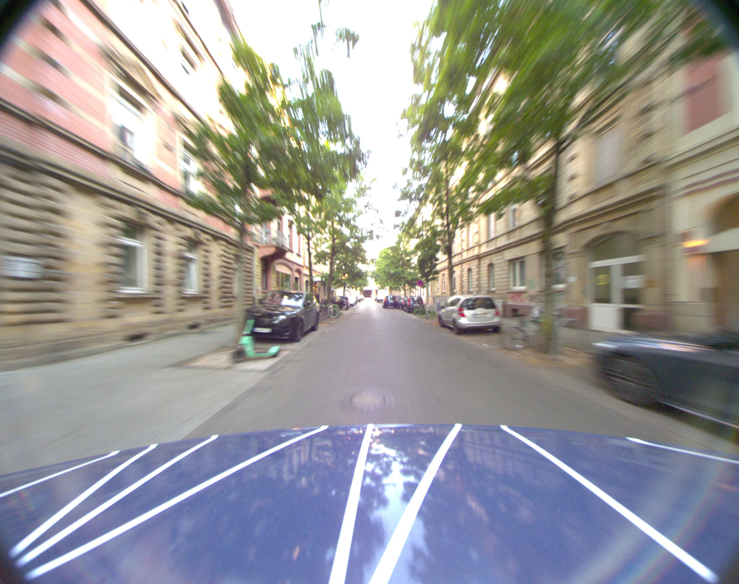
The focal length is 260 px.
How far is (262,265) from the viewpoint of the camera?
1764cm

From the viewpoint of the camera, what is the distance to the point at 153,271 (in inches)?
312

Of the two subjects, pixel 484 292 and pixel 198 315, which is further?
pixel 484 292

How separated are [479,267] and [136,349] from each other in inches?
752

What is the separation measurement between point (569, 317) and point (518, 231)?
5.80 metres

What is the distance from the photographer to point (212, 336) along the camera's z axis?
10051 mm

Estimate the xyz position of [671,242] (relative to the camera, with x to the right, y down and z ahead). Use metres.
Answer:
(8.11, -1.42, 7.00)

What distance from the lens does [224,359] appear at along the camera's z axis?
22.6ft

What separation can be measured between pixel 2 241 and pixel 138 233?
3.10 metres

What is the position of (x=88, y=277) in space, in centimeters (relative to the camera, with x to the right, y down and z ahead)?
(-673, -40, 619)

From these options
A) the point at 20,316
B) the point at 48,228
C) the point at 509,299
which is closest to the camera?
the point at 20,316

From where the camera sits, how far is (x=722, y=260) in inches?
244

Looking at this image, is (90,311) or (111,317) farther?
(111,317)

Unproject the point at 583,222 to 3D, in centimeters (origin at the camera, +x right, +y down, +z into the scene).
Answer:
(779, -263, 950)

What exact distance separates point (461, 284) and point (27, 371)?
23130mm

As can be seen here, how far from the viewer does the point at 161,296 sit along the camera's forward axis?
8.37 m

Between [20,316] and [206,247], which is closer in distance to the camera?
[20,316]

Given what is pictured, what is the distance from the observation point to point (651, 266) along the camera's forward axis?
7.37 metres

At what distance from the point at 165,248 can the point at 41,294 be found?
3.65 metres

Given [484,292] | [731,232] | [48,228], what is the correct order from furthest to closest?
[484,292]
[731,232]
[48,228]

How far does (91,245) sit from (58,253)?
0.73 m

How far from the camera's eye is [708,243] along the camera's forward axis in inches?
254

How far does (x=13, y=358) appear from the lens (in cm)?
494
